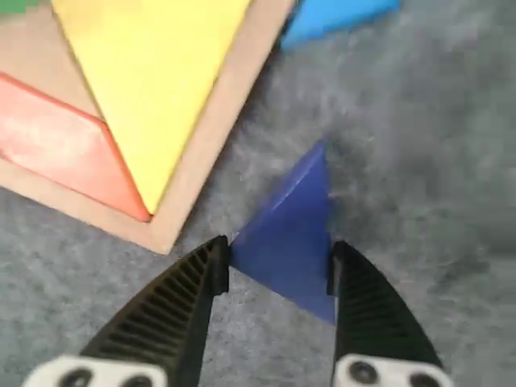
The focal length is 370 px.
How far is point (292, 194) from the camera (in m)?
0.110
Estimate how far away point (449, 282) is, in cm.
14.6
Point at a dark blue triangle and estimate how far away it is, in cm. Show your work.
Location: (282, 247)
Endpoints: (237, 236), (327, 232)
Size in pixels = sqrt((327 - 237)**2 + (236 - 232)**2) = 90 px
Physical size ~ 3.0 cm
Depth = focal length * physical size / size in pixels = 370 * 3.0 / 90 = 12.3 cm
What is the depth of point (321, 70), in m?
0.118
